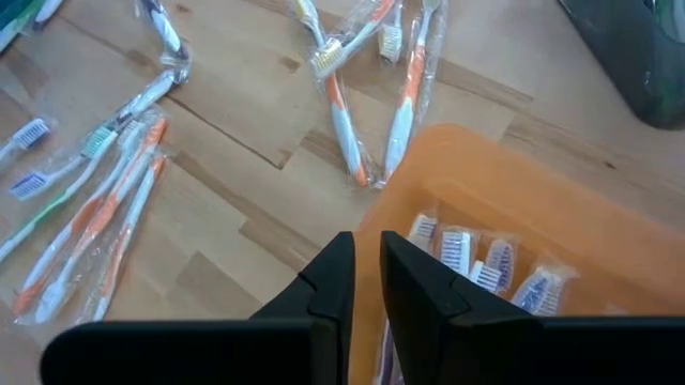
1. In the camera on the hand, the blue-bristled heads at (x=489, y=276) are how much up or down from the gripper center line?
Offset is 5.7 centimeters down.
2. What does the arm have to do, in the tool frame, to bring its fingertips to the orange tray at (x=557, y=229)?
The gripper should go 12.7 centimeters right, 4.5 centimeters down and 10.2 centimeters forward.
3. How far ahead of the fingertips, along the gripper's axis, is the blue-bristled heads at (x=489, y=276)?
The blue-bristled heads at (x=489, y=276) are 6.8 centimeters ahead.
